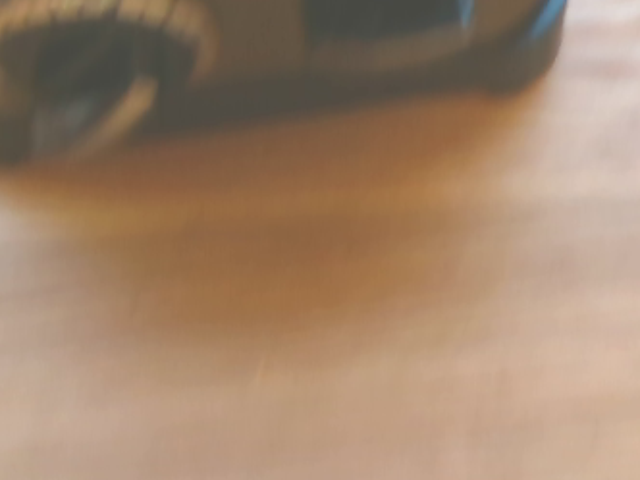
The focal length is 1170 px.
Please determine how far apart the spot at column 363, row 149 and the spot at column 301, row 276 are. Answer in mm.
roughly 37mm
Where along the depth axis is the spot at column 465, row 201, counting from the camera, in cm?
roughly 29.4cm
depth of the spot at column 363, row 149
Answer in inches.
roughly 11.8in
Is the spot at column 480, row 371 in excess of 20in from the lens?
no
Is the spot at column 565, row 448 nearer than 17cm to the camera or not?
no
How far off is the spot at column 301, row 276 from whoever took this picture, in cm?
roughly 29.2cm
